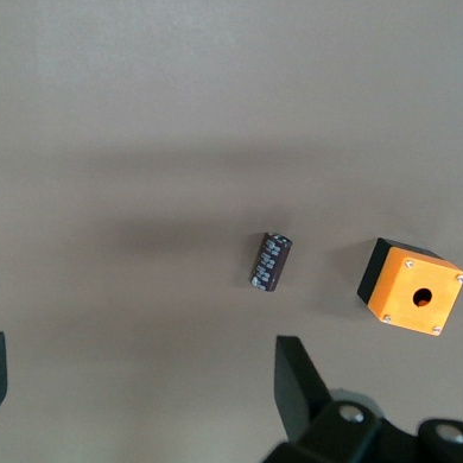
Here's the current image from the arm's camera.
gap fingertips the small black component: 0.378 metres
